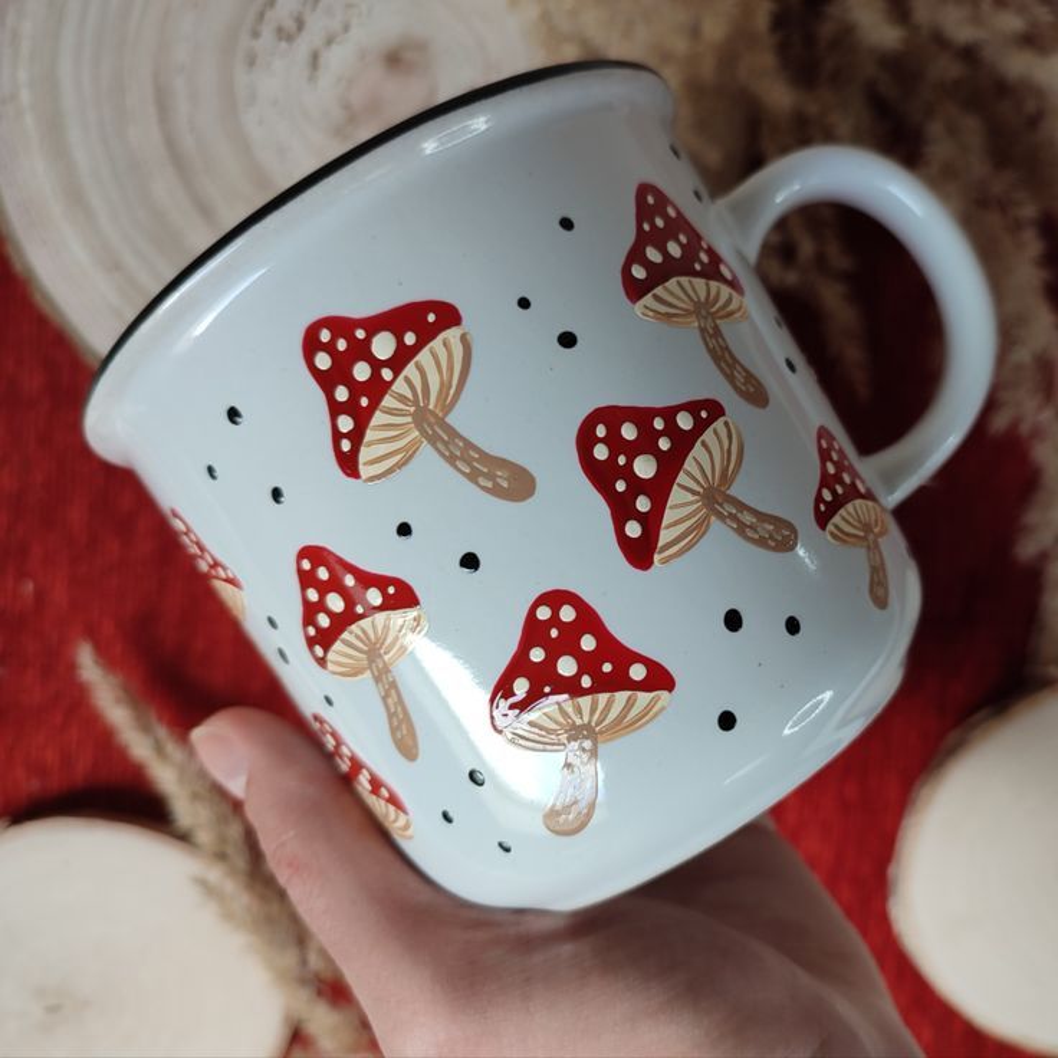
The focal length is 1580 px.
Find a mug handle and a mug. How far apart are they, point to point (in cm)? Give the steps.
Mug handle: pixel (930, 256), depth ≈ 23.1 cm
Mug: pixel (546, 479), depth ≈ 19.8 cm
Difference in the image plane ≈ 6.6 cm
Depth difference = 23.1 − 19.8 = 3.3 cm
Total distance = √(difference in the image plane² + depth difference²) = √(6.6² + 3.3²) = 7.4 cm
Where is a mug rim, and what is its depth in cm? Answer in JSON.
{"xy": [337, 167], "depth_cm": 19.4}
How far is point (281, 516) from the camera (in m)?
0.204
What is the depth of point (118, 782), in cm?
32.5
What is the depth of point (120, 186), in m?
0.262
